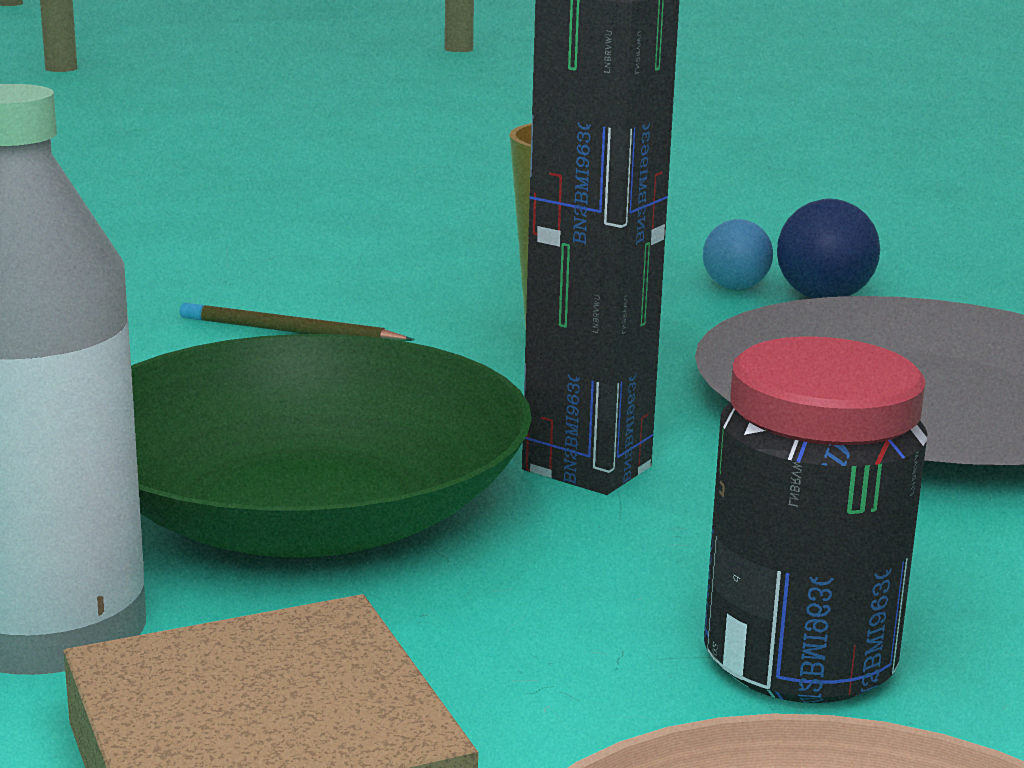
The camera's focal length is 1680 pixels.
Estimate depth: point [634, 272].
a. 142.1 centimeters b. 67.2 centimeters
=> b. 67.2 centimeters
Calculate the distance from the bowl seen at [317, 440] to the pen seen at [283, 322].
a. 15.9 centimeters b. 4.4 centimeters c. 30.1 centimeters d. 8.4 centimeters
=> a. 15.9 centimeters
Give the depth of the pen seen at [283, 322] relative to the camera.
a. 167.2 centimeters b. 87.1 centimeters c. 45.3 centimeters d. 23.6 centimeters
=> b. 87.1 centimeters
